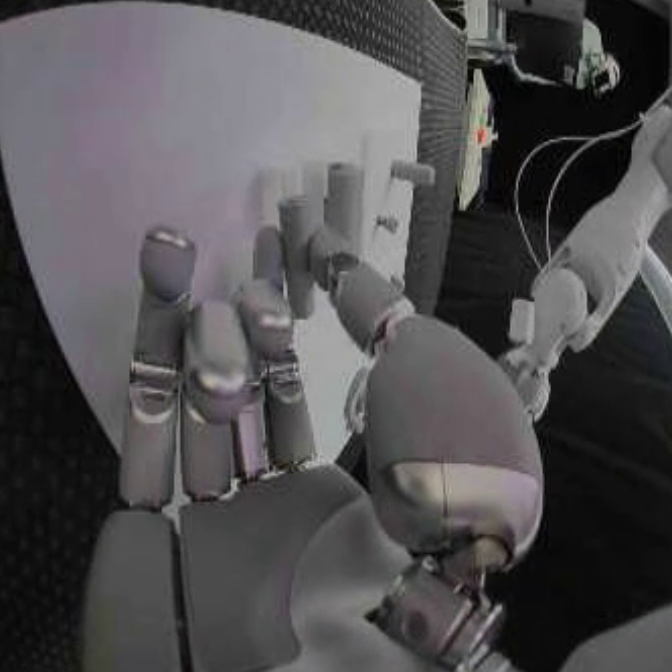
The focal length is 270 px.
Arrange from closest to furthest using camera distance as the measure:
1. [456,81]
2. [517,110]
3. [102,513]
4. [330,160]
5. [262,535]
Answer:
1. [262,535]
2. [102,513]
3. [330,160]
4. [456,81]
5. [517,110]

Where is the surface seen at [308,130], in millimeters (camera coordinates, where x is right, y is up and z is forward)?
(-16, 104, 151)

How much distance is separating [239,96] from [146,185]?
0.190 ft

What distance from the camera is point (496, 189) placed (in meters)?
1.953

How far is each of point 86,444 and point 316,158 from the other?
0.619ft

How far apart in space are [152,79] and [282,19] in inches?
3.29

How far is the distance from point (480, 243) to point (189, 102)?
190.5cm

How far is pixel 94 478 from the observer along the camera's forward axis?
0.096m

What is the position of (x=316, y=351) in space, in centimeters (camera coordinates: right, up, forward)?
(-1.6, -1.1, 23.4)

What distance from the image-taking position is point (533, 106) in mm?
1510

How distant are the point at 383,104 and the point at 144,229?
8.91 inches

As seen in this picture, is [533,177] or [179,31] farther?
[533,177]

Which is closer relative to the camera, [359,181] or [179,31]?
[179,31]

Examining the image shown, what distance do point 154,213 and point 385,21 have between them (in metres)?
0.253

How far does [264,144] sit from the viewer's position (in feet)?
0.418

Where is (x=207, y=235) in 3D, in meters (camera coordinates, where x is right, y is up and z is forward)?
(-0.062, 0.038, 0.117)

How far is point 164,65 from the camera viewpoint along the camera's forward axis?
0.071 m

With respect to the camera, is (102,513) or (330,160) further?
(330,160)

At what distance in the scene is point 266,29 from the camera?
10.1cm

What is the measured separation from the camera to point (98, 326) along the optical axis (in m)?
0.083

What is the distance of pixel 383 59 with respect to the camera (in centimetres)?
20.4

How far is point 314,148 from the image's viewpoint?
6.31 inches

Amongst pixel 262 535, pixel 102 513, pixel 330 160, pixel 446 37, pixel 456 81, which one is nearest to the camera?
pixel 262 535
